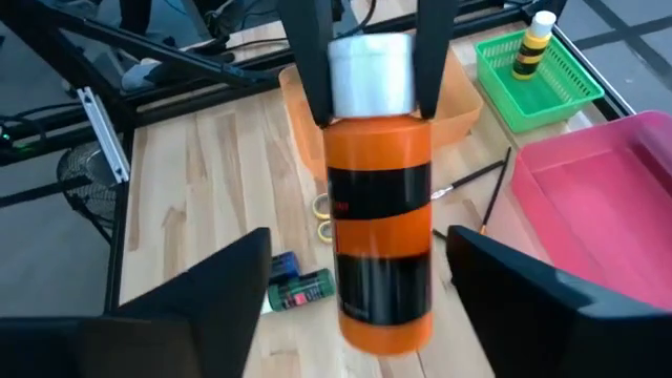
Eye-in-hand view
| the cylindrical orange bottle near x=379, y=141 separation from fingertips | 3.5 cm |
